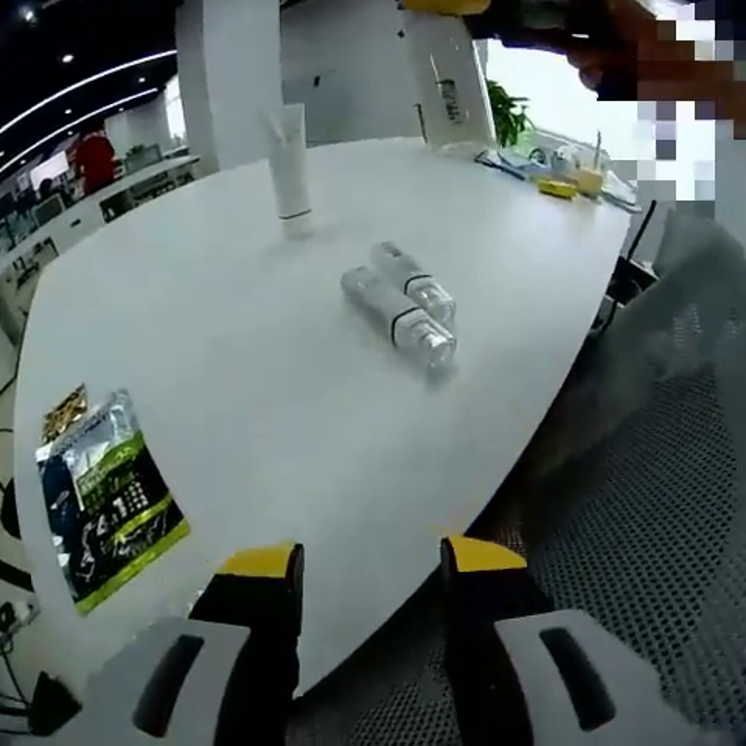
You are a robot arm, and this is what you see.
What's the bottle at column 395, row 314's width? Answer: 3.3 cm wide.
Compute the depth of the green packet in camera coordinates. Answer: Roughly 16.0 cm.
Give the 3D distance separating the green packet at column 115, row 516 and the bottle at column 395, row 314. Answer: approx 24.9 cm
